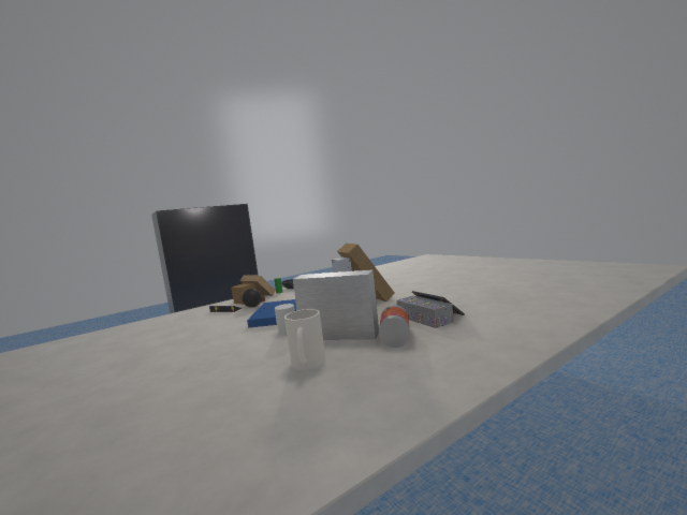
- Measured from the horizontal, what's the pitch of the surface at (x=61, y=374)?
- 0°.
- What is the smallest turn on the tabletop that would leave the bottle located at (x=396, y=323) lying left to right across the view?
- 81°.
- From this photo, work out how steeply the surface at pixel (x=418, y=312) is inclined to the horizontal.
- 89°.
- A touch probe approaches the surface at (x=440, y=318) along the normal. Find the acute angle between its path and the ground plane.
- 1°.
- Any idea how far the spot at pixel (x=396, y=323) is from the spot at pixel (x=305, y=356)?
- 195 millimetres.
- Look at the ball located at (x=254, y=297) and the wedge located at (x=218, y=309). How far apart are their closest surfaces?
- 17 millimetres.
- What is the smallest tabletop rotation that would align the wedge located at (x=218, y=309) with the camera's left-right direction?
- 21°.
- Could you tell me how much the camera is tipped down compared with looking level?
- 7°.
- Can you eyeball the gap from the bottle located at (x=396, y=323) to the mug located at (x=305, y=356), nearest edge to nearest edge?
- 116 millimetres.
